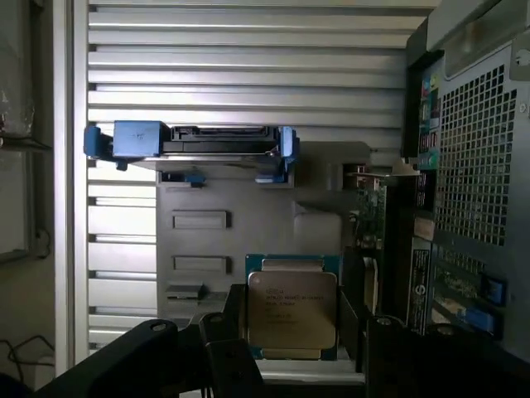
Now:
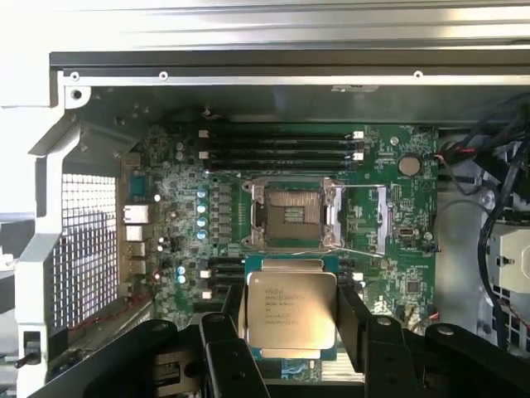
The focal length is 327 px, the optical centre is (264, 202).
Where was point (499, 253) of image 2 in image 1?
out of view
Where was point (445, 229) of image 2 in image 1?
out of view
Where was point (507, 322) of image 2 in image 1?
out of view
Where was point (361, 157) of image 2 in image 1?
out of view
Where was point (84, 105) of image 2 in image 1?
out of view
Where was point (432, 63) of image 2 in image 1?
out of view
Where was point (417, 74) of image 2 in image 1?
out of view
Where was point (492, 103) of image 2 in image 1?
out of view
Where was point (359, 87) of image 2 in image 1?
out of view
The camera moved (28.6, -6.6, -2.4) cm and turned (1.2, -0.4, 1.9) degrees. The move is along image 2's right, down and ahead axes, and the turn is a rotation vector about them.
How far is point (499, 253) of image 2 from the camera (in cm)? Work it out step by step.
Match in image 1: out of view, so can't triangulate
Depth ≈ 25.3 cm
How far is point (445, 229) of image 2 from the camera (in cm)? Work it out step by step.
Match in image 1: out of view, so can't triangulate
Depth ≈ 33.9 cm
